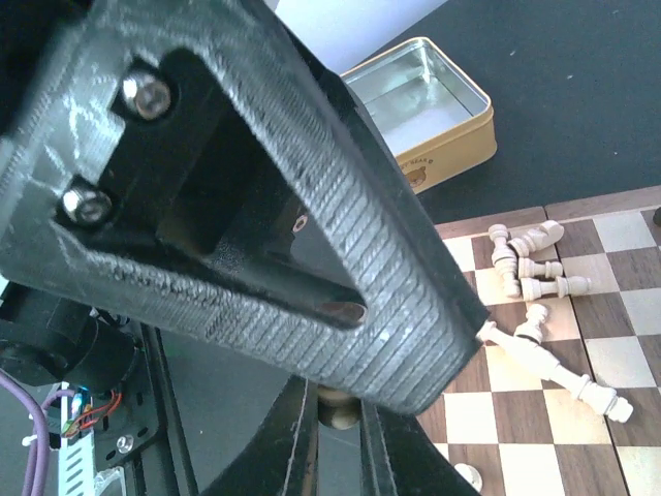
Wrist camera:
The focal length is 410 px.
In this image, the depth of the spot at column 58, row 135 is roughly 6.5 cm.
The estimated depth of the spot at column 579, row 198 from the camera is 30.7 cm.
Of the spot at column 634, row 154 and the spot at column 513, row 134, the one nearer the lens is the spot at column 634, row 154.
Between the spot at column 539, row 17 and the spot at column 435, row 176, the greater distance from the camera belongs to the spot at column 539, row 17.
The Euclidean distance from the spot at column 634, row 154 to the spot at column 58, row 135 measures 41.4 cm.
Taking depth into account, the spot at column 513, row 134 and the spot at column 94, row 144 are 42.0 cm apart.
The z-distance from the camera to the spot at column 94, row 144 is 6.5 cm.
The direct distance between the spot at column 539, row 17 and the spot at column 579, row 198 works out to 32.7 cm.
